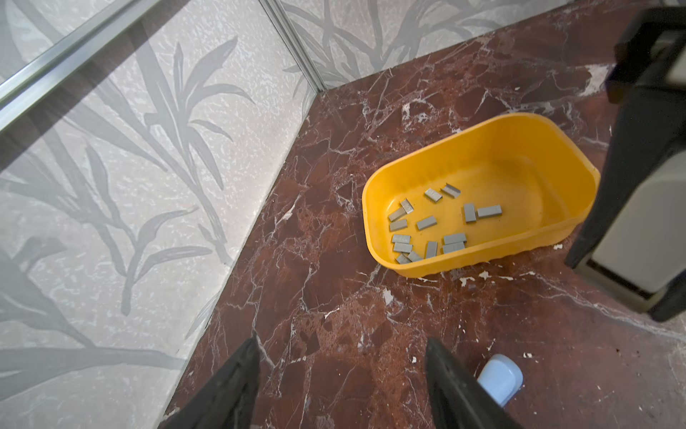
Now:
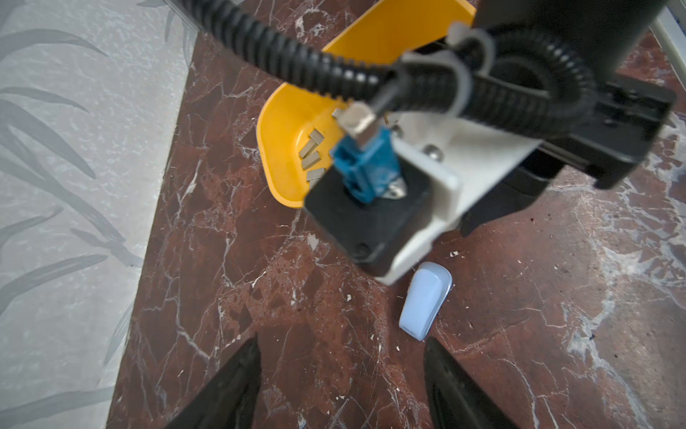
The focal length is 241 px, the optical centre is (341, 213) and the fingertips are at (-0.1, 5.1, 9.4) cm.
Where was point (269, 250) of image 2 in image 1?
[346, 291]
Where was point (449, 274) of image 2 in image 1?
[521, 373]
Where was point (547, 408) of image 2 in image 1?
out of view
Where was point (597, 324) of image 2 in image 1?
out of view
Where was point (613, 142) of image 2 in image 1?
out of view
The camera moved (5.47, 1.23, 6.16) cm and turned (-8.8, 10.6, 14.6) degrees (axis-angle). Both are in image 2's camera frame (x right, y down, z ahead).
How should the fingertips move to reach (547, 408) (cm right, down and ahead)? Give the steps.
In image 1: out of view, so can't triangulate
Depth ~ 17.1 cm
Right of the camera ~ 14.7 cm
Down from the camera ~ 13.0 cm
From the fingertips = (right, down, depth) - fingertips = (14.7, 13.0, 17.1) - (-0.1, 5.1, 9.4) = (14.8, 7.9, 7.7) cm
Is that point where the fingertips would close? no
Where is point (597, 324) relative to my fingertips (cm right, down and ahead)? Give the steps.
In image 1: out of view, so can't triangulate
Depth ~ 17.1 cm
Right of the camera ~ 18.2 cm
Down from the camera ~ 7.4 cm
From the fingertips = (right, down, depth) - fingertips = (18.2, 7.4, 17.1) - (-0.1, 5.1, 9.4) = (18.3, 2.3, 7.7) cm
Is that point where the fingertips would close? no
